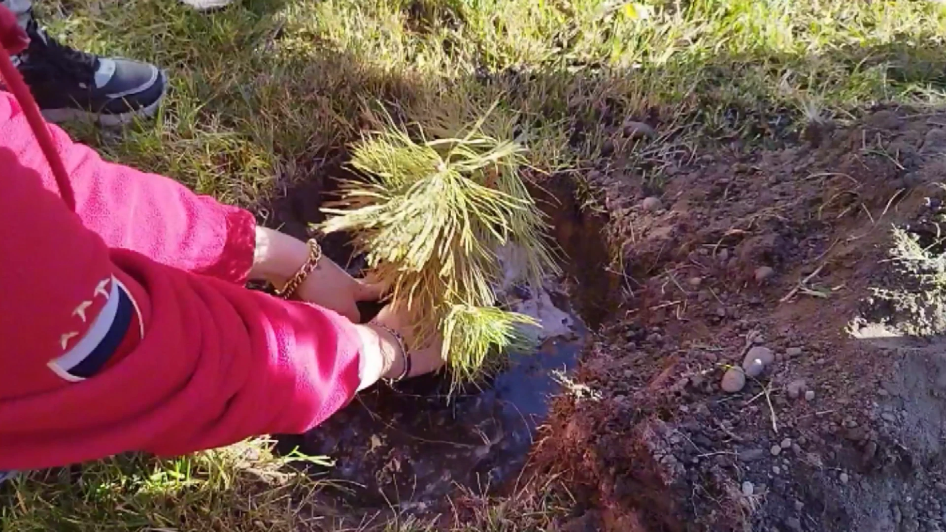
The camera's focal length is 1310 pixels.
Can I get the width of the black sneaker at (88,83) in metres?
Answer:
0.08
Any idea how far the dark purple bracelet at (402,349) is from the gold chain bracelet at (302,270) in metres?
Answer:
0.15
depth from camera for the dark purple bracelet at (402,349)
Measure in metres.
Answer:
1.46
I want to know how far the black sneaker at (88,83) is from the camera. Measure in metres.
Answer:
1.65
